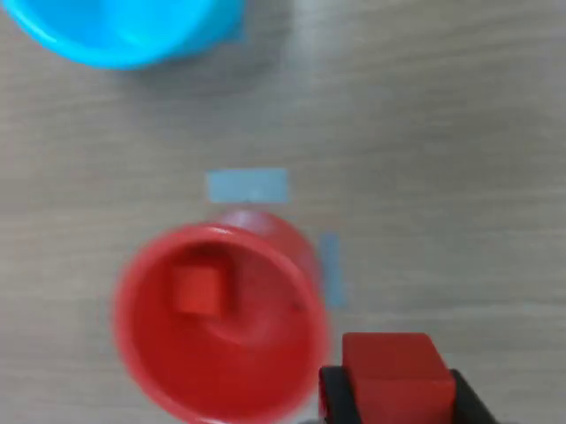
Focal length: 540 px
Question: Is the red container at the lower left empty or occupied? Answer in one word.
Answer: Occupied

Question: Check if pixel [164, 236] is closer to camera than pixel [208, 89]. (Y/N)
Answer: Y

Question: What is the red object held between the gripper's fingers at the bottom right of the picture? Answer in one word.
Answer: Cube

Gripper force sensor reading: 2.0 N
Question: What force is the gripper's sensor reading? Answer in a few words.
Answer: 2.0 N

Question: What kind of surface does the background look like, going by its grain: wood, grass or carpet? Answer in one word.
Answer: Wood

Question: Looking at this photo, what's the depth of pixel [81, 314] (centimetres)? A rough figure will do. Number only.
Answer: 33

Question: The tiny red cube at [394, 370] is how far from the camera (centimetres)? A rough figure will do. Number only.
Answer: 14

